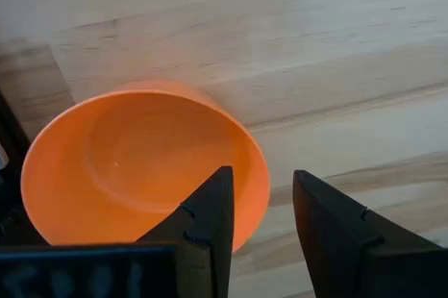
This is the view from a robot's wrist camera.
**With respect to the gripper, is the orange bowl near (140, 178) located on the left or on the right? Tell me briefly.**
Left, I think.

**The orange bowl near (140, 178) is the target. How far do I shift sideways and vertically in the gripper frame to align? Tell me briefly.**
The gripper should go 7.4cm to the left and 4.4cm down.

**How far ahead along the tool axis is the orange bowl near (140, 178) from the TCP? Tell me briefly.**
About 8.0cm.

